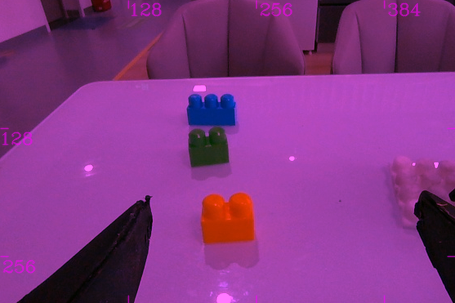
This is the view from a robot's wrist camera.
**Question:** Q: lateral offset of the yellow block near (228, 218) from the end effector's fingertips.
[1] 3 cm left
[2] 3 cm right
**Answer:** 1

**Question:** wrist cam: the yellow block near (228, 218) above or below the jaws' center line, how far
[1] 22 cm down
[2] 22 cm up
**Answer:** 1

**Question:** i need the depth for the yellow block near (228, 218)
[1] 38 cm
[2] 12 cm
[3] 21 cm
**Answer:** 1

